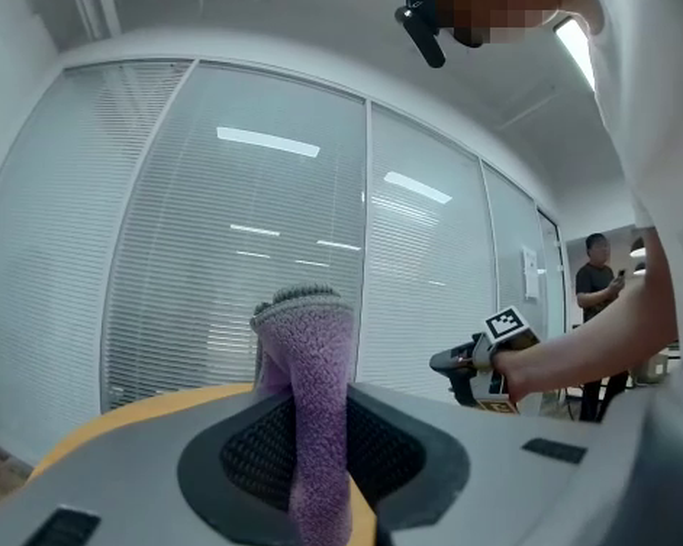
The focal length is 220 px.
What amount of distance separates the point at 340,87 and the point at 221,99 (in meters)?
0.723

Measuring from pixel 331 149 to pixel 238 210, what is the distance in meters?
0.584

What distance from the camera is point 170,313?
67.6cm

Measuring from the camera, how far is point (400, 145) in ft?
4.117

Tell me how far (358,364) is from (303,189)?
838 mm

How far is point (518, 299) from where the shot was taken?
153.7 centimetres

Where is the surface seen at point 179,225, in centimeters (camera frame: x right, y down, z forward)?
(-64.9, -19.8, 73.0)

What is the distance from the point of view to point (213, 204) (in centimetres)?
79.8

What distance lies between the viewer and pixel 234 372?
743mm

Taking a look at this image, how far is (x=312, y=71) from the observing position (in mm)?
1092

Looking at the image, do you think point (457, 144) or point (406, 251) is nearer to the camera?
point (406, 251)

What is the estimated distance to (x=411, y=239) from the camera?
3.781 feet

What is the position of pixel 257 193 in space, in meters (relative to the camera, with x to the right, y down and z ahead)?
(-0.361, -0.353, 0.879)

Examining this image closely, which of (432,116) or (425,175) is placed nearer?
(425,175)

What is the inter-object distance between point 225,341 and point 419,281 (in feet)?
3.159

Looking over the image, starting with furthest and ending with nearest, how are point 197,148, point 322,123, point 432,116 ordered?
point 432,116 > point 322,123 > point 197,148

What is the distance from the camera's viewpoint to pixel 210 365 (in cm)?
71.2

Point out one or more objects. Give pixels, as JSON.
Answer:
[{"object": "cloth", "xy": [313, 414]}, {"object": "person", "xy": [596, 306]}]
